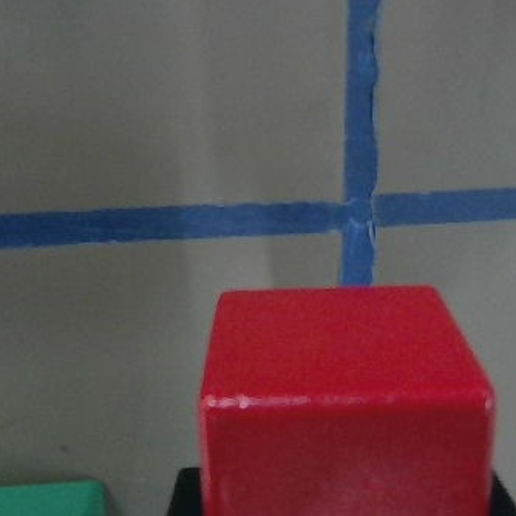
State the up/down offset of the red block seen at (346,399) from the gripper's pointing line in the gripper's frame. (Unit: millimeters)
38 mm up
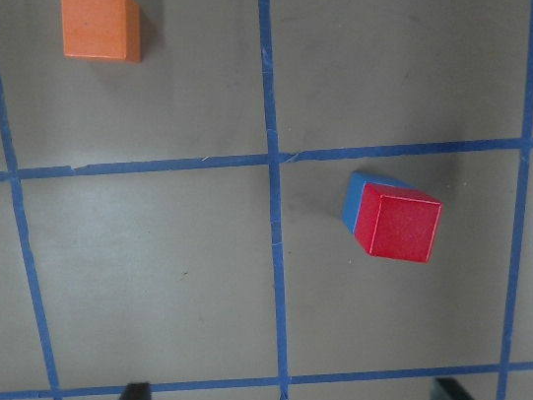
State the up/down offset of the red block seen at (397,220) from the gripper's pointing line in the gripper's frame. (Unit: millimeters)
41 mm up
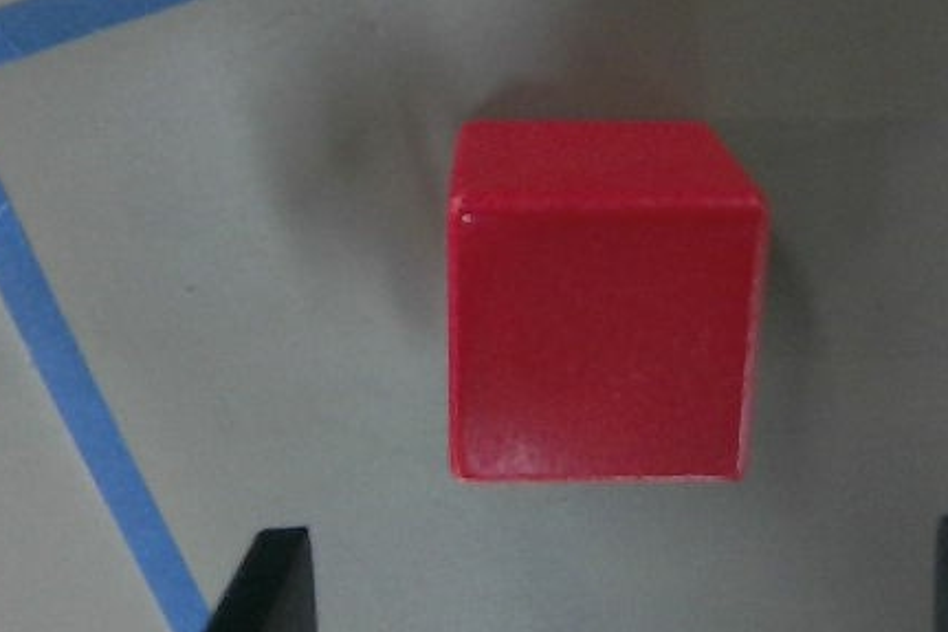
State the up/down offset of the red block seen at (608,241) from the gripper's pointing line in the gripper's frame. (Unit: millimeters)
48 mm up
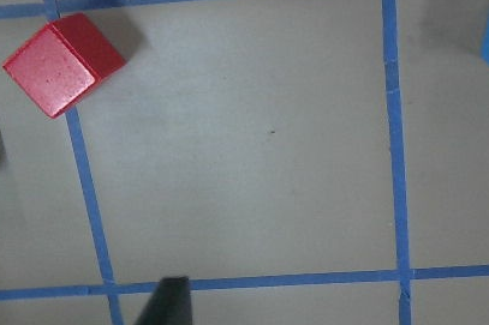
State the up/down offset of the red block seen at (69,58) from the gripper's pointing line in the gripper's frame. (Unit: millimeters)
52 mm up
